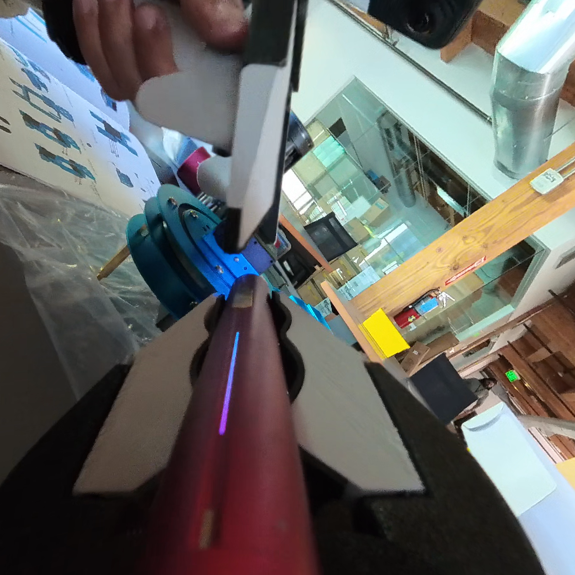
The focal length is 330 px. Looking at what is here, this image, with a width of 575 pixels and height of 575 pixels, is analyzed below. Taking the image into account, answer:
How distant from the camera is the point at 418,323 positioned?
13.389 ft

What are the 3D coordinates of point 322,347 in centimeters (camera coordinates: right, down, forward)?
(1.0, 2.0, 10.0)

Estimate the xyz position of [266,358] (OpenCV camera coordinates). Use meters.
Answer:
(-0.006, 0.019, 0.080)

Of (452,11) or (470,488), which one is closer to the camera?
(470,488)

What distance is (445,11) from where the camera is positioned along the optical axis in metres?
0.186

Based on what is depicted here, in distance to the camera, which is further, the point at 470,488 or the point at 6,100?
the point at 6,100

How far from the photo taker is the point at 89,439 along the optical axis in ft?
0.209

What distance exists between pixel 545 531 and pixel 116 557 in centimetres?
86.9

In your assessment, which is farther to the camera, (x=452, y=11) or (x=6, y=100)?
(x=6, y=100)

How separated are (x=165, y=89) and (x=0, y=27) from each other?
0.344 meters

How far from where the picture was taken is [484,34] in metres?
4.442

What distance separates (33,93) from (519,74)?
10.257 ft

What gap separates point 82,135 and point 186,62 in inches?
9.58

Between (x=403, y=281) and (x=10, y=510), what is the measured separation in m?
2.761

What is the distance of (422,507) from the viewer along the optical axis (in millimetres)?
58

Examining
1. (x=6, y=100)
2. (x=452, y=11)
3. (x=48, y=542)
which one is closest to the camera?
(x=48, y=542)

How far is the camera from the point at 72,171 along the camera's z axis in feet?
0.919

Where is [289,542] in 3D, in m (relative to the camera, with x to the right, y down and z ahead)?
(0.000, 0.035, 0.040)

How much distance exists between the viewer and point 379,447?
0.069 meters

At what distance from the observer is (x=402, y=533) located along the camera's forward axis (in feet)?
0.173

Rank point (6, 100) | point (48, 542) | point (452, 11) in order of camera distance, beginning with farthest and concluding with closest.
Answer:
point (6, 100)
point (452, 11)
point (48, 542)

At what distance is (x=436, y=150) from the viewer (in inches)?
177.27

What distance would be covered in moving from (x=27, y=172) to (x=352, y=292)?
4376mm
